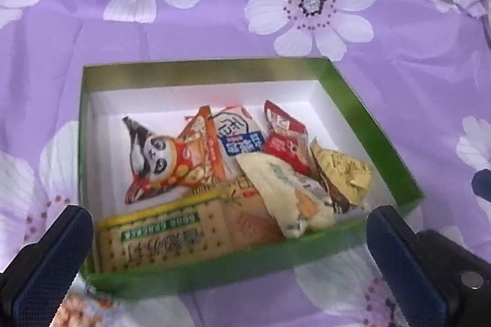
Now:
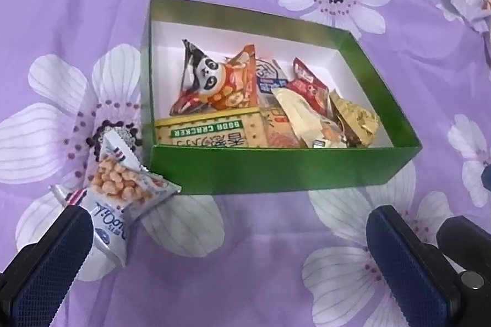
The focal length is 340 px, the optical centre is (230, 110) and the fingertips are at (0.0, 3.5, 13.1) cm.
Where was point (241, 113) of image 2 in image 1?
[196, 201]
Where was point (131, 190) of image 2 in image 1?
[77, 319]
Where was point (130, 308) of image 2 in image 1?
out of view
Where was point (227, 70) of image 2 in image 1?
[178, 147]
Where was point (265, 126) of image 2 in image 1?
[227, 213]
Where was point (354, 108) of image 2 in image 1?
[340, 159]
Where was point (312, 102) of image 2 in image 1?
[289, 159]
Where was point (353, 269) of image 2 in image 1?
out of view
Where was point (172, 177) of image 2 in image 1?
[125, 292]
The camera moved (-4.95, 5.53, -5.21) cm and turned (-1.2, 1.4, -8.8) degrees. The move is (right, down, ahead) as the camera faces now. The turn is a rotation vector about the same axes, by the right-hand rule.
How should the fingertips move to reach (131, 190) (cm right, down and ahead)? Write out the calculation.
Same point in image 1: (77, 319)
Lens distortion: too large to triangulate
Depth by eye ≈ 21.6 cm
Right of the camera ≈ -6.6 cm
Down from the camera ≈ 5.4 cm
From the fingertips = (right, down, depth) − fingertips = (-6.6, 5.4, 21.6) − (0.0, 3.5, 13.1) = (-6.6, 1.9, 8.5) cm
Is that point where the fingertips would close? no
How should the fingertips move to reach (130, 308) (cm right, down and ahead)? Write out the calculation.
Same point in image 1: out of view, so can't triangulate
Depth by eye ≈ 19.6 cm
Right of the camera ≈ -6.8 cm
Down from the camera ≈ 13.5 cm
From the fingertips = (right, down, depth) − fingertips = (-6.8, 13.5, 19.6) − (0.0, 3.5, 13.1) = (-6.8, 10.0, 6.5) cm
Is that point where the fingertips would close? no
